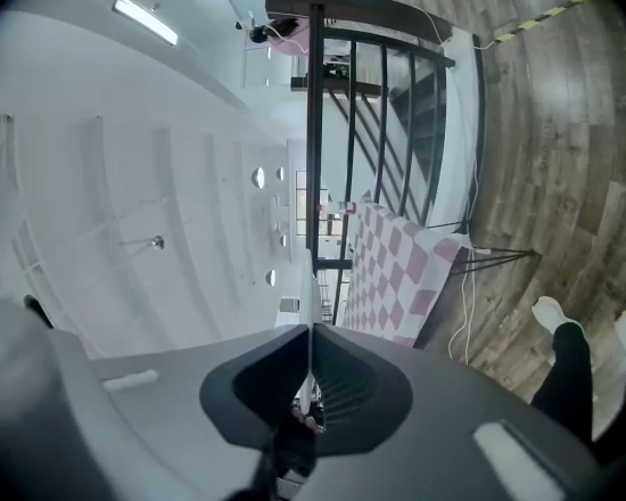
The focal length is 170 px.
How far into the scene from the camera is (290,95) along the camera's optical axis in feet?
8.518

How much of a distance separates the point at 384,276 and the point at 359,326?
1.482ft

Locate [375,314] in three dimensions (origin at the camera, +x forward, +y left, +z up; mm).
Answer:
(690, -263, -275)

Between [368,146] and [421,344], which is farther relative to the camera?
[368,146]

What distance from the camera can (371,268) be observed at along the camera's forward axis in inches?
29.67

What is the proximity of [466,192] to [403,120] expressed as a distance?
1.663 metres

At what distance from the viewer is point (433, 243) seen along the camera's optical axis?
0.356 metres

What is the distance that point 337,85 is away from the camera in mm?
1805

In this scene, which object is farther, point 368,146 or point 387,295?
point 368,146

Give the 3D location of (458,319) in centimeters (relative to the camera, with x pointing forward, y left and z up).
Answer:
(99.1, -105.0, -50.9)

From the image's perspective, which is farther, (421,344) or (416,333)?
(421,344)

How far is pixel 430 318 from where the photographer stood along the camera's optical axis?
1298 mm

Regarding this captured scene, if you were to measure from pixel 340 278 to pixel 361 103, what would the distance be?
238.4 centimetres

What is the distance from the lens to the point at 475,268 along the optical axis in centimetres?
87.6

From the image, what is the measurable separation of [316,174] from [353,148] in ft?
0.861

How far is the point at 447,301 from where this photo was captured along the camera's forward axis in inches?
43.80

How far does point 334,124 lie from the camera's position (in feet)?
6.921

